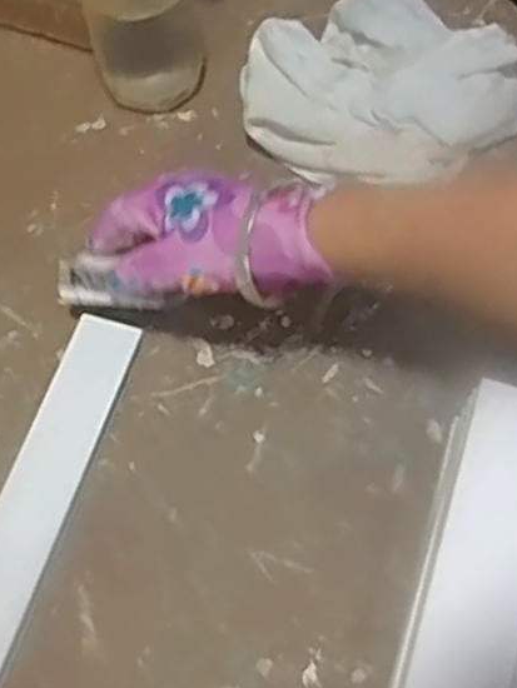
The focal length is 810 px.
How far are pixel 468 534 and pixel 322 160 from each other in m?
0.286

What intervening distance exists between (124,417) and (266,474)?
92 mm

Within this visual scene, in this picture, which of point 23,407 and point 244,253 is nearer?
point 244,253

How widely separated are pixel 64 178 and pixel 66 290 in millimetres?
118

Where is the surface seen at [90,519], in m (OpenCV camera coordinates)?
(-0.095, 0.099, 0.458)

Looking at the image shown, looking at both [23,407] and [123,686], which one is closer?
[123,686]

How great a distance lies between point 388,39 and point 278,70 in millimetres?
79

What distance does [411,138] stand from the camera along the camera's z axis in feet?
1.774

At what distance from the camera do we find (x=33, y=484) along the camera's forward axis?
462 millimetres

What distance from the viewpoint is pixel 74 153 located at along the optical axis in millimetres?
579

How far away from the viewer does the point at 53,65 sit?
0.606m

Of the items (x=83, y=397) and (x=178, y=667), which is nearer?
(x=178, y=667)

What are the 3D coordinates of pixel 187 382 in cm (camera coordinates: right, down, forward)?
(-4.4, 2.3, 49.7)

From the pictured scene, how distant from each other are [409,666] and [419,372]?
0.197 metres

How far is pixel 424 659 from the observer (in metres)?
0.338

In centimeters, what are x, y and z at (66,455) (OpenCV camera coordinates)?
(-11.1, 6.5, 47.1)

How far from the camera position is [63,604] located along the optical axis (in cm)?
44.2

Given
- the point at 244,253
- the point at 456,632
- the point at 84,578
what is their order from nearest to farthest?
the point at 456,632 < the point at 244,253 < the point at 84,578

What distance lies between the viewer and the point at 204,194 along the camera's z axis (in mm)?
419

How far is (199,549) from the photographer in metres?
0.453

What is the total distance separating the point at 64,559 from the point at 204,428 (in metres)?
0.108

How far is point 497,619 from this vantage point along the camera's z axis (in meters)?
0.338

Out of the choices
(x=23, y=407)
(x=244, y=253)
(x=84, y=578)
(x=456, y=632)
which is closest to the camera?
(x=456, y=632)
